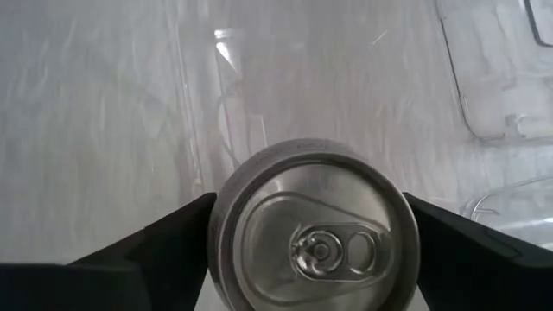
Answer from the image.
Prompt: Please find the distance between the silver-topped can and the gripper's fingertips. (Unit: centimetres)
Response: 3.5 centimetres

